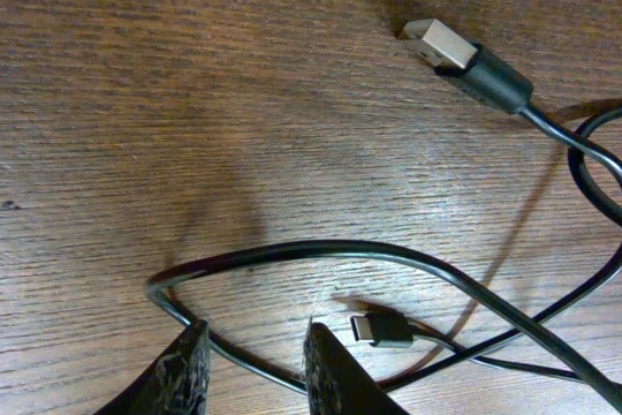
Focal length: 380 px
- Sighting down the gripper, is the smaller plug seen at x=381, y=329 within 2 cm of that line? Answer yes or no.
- No
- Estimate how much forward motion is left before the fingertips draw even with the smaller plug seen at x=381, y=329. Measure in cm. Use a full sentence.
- For the fingertips to be even with the smaller plug seen at x=381, y=329, the arm must advance 2.2 cm.
